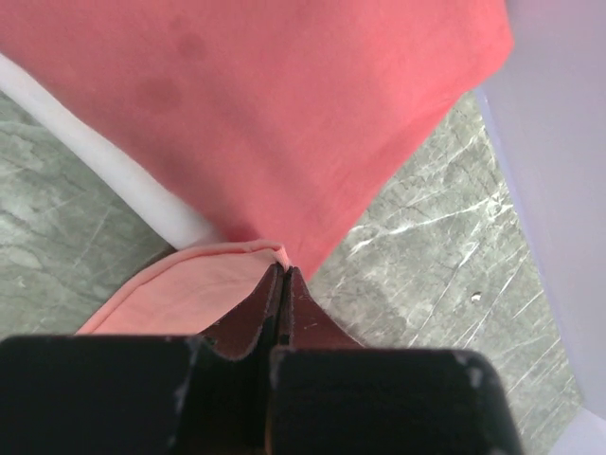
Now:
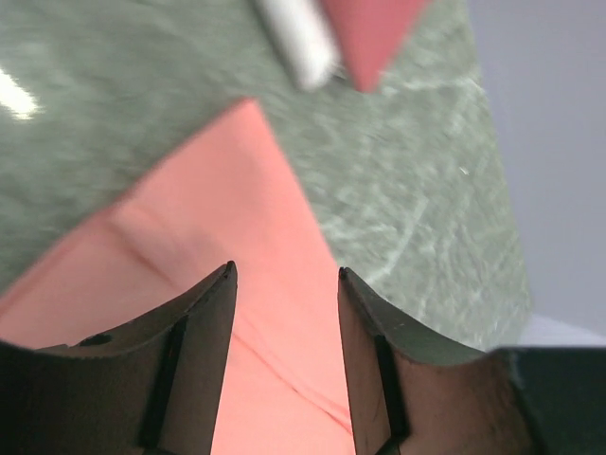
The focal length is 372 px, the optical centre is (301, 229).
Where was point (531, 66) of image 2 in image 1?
[566, 199]
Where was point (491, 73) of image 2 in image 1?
[519, 191]
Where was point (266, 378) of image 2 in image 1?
out of view
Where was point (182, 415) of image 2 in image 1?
on the gripper
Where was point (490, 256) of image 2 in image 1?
[515, 369]
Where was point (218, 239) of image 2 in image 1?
hidden
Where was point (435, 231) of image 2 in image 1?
hidden
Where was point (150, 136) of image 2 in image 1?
hidden
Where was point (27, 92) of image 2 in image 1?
out of view
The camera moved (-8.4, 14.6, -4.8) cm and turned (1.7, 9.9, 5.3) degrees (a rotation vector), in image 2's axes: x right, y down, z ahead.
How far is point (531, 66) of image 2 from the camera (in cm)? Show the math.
Match in image 1: (566, 199)
Lens distortion: small
Without the rotation = (566, 199) rotated by (-1.7, -9.9, -5.3) degrees = (476, 193)
Shift in y = 193 − 66 = 127 px
Pixels from centre = 193 − 229 = -36 px
Depth = (focal length × move down − pixels from centre × move ahead) ÷ shift = (372 × 14.6 − (-36) × (-4.8)) ÷ 127 = (5431.2 − 172.8) ÷ 127 = 5258.4 ÷ 127 = 41.4 cm
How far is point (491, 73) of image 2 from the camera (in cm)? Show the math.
Match in image 1: (519, 191)
Lens distortion: small
Without the rotation = (519, 191) rotated by (-1.7, -9.9, -5.3) degrees = (436, 189)
Shift in y = 189 − 73 = 116 px
Pixels from centre = 189 − 229 = -40 px
Depth = (focal length × move down − pixels from centre × move ahead) ÷ shift = (372 × 14.6 − (-40) × (-4.8)) ÷ 116 = (5431.2 − 192) ÷ 116 = 5239.2 ÷ 116 = 45.2 cm
